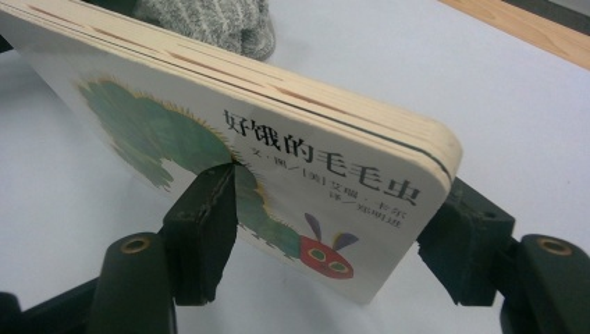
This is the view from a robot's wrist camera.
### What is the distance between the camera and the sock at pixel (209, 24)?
224 mm

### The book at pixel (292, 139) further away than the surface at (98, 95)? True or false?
false

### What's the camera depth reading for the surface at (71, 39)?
83 mm

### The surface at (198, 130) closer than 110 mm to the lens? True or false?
true

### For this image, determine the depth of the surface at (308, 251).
127 mm

